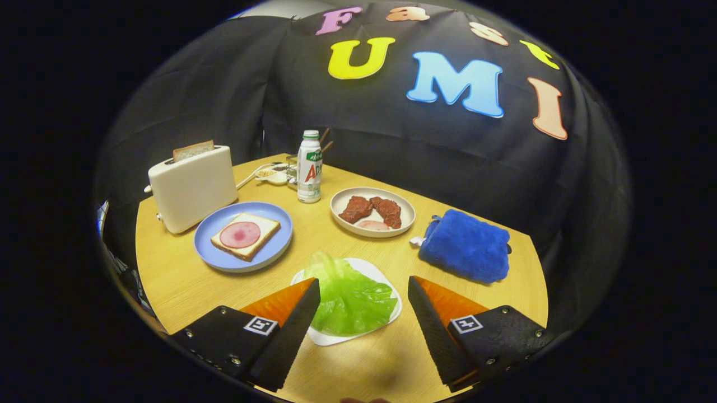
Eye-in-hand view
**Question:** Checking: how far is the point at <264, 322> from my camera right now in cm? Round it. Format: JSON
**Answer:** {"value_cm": 6}

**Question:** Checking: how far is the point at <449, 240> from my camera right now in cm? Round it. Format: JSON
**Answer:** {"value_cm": 28}

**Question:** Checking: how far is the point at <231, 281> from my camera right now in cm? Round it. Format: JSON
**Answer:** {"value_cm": 21}

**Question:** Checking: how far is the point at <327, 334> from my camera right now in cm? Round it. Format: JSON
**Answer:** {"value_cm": 15}

